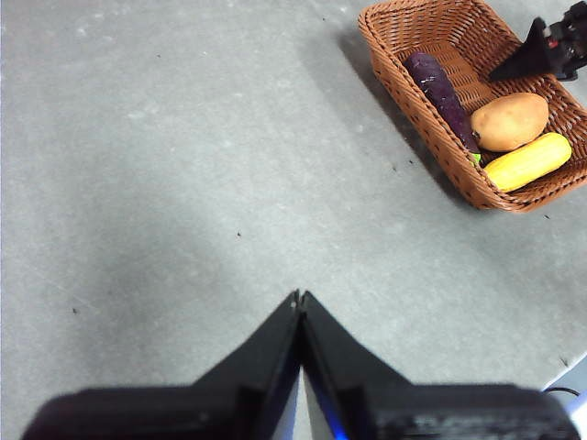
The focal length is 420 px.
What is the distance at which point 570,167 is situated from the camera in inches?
17.48

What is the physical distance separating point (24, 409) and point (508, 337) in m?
0.40

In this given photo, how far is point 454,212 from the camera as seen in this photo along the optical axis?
0.45 metres

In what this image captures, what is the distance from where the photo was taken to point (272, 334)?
3.89 inches

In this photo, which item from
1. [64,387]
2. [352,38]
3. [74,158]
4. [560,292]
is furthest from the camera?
[352,38]

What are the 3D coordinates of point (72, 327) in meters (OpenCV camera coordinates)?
(-0.178, 0.083, 0.327)

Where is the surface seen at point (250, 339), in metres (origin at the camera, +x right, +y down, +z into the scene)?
(-0.012, 0.028, 0.097)

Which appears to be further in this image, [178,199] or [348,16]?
[348,16]

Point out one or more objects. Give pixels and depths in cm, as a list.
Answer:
- brown-orange potato (509, 122): 43.1 cm
- bare grey table (184, 165): 41.5 cm
- yellow oblong vegetable (532, 162): 42.2 cm
- dark purple eggplant (440, 90): 45.9 cm

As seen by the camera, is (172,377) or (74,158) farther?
(74,158)

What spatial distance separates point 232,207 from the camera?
0.40m

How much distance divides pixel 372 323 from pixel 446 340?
70 millimetres

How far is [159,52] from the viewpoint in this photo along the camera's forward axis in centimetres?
47.9

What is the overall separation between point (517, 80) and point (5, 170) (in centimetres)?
54.7

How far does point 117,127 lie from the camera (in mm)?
420

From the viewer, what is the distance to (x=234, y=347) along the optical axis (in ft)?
1.12

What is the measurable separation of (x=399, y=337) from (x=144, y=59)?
0.40m

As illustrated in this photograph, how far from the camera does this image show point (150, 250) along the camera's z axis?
0.37 metres
